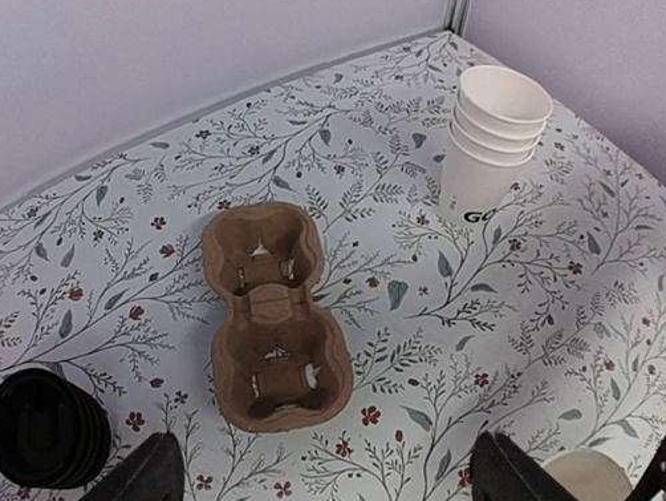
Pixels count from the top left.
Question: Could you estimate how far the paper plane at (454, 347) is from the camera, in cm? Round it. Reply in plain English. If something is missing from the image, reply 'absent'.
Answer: absent

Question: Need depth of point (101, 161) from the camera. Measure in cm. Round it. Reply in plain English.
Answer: 51 cm from the camera.

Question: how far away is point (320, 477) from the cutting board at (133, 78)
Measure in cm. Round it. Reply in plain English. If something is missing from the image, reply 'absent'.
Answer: absent

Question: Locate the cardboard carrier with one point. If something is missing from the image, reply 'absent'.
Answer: (263, 316)

